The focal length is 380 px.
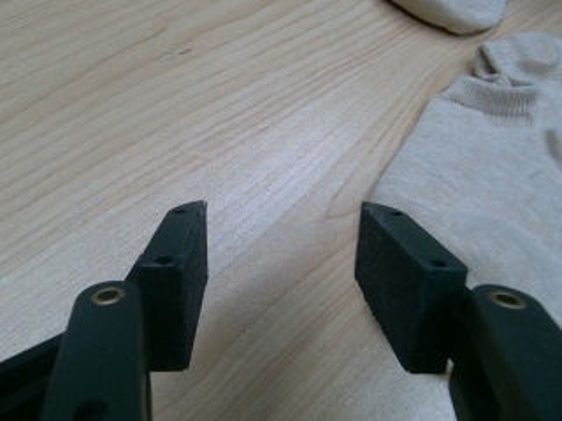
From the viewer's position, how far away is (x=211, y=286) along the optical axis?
12.5 centimetres

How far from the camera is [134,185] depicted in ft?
0.46

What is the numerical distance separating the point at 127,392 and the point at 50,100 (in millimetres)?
154

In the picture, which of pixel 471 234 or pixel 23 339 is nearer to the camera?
pixel 23 339

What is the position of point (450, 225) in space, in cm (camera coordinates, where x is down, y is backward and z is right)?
(0.5, -13.7, 5.8)

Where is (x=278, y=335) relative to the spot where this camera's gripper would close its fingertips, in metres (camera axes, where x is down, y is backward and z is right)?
(0.032, -0.006, 0.000)

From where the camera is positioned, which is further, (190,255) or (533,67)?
(533,67)

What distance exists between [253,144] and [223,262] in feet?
0.17

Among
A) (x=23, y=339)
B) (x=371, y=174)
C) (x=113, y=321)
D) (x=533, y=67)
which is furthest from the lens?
(x=533, y=67)

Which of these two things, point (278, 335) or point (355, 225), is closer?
point (278, 335)

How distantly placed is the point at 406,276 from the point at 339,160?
0.284ft

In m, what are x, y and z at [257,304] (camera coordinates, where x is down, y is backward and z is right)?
(0.031, -0.124, -0.008)

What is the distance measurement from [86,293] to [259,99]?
0.415 ft

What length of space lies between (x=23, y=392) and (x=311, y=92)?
0.16m

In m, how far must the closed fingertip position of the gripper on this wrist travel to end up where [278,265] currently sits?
0.02

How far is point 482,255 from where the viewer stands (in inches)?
5.16

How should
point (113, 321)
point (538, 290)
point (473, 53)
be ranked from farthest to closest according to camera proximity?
1. point (473, 53)
2. point (538, 290)
3. point (113, 321)

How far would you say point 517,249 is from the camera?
0.451 ft

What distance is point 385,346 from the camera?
0.403ft

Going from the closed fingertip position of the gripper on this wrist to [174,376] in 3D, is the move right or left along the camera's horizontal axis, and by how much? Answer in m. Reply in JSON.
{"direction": "left", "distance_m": 0.030}

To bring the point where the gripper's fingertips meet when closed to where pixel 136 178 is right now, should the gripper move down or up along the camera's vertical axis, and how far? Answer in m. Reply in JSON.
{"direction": "up", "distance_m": 0.020}

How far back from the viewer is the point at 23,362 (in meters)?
0.06

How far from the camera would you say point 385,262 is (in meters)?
0.09

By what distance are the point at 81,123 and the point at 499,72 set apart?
0.18 m

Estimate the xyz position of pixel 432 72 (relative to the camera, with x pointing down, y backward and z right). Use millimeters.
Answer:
(-67, -193, 74)

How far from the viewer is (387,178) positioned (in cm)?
15.1

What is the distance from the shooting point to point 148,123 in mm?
157
